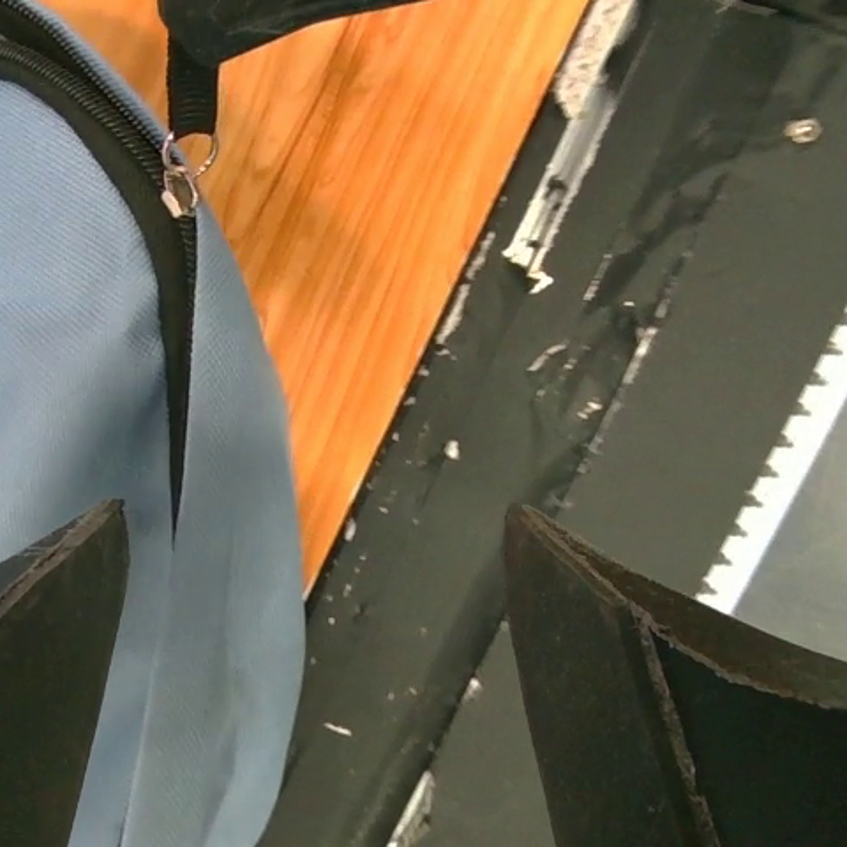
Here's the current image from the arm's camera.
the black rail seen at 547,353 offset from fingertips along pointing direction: 9.8 cm
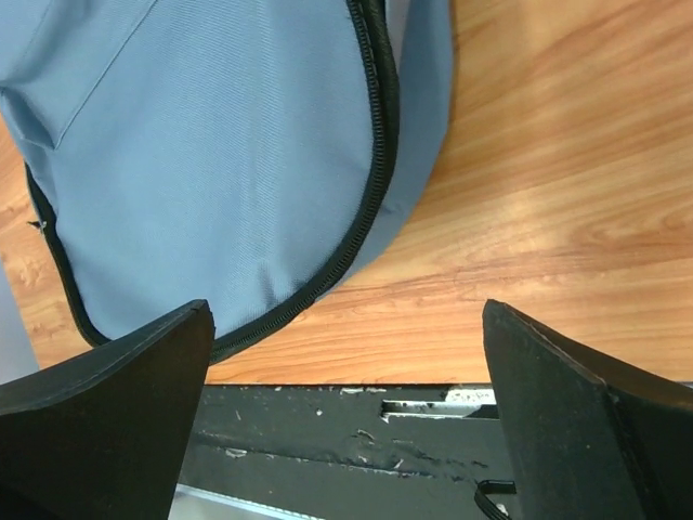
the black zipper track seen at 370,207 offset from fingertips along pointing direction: 5.2 cm
